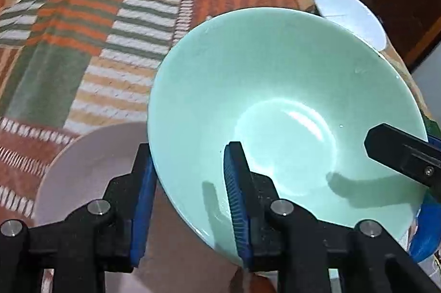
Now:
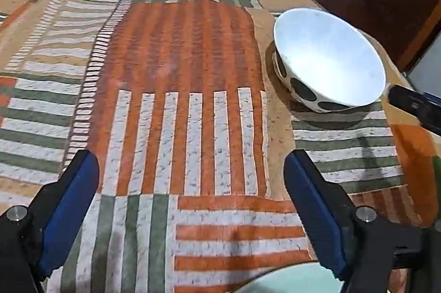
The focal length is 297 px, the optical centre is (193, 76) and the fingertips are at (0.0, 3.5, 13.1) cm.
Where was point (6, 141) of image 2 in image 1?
[118, 37]
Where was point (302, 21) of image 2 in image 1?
out of view
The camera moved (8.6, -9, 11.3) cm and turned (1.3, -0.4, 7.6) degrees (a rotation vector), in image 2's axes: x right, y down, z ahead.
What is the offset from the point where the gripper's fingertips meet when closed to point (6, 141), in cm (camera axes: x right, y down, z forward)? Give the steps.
In image 1: (118, 37)
Lens distortion: too large to triangulate
Depth ~ 23.8 cm
Right of the camera ~ -17.9 cm
Down from the camera ~ 6.2 cm
From the fingertips = (right, down, depth) - fingertips = (-17.9, 6.2, 23.8) - (0.0, 3.5, 13.1) = (-17.9, 2.7, 10.7) cm
Would the fingertips close on that exact spot? no
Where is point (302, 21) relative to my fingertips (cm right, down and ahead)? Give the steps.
In image 1: out of view, so can't triangulate
Depth ~ 33.9 cm
Right of the camera ~ 13.2 cm
Down from the camera ~ -6.6 cm
From the fingertips = (right, down, depth) - fingertips = (13.2, -6.6, 33.9) - (0.0, 3.5, 13.1) = (13.2, -10.1, 20.8) cm
Would the fingertips close on that exact spot? no
